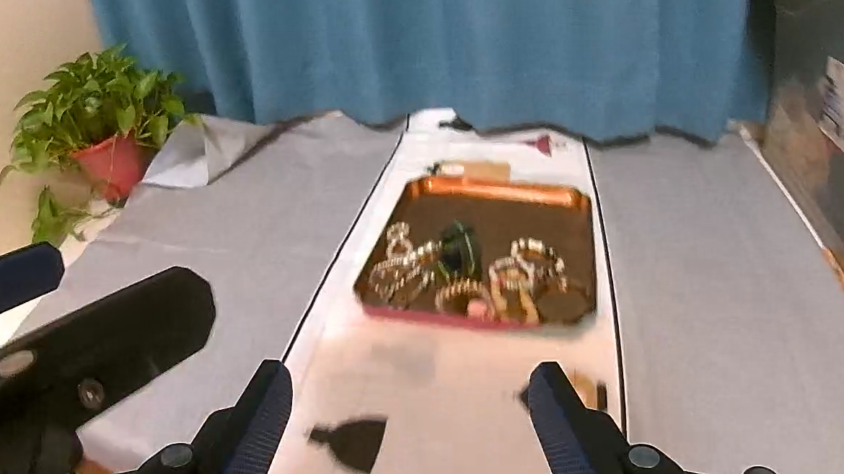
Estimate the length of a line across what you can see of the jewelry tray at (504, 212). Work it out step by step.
True size ≈ 26.0 cm
Edge pixels: (376, 244), (594, 263)
Size in pixels = √((594 - 376)² + (263 - 244)²) = 219 px
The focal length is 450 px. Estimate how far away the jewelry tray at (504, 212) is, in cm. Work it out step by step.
Distance from the camera = focal length · true size / size in pixels = 450 · 26.0 / 219 = 53.4 cm
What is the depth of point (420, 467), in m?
0.32
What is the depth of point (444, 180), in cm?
63.0
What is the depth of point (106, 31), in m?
0.74
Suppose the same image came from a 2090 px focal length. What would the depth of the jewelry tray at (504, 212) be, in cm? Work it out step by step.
Distance from the camera = focal length · true size / size in pixels = 2090 · 26.0 / 219 = 248.1 cm
